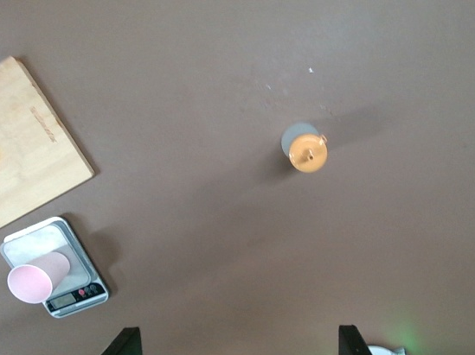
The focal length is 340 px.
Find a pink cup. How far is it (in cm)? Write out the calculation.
Position in the image: (33, 281)
Opposite edges: (33, 260), (48, 296)
Size in pixels = √((48 − 33)² + (296 − 260)²) = 39 px
True size ≈ 6.9 cm
Depth = focal length × true size / size in pixels = 340 × 6.9 / 39 = 60.2 cm
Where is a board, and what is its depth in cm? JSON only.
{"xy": [41, 164], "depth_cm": 63.5}
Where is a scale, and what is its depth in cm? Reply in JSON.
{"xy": [81, 291], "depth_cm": 70.7}
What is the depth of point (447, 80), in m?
0.578
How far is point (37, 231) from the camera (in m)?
0.653
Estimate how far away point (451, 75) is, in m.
0.575
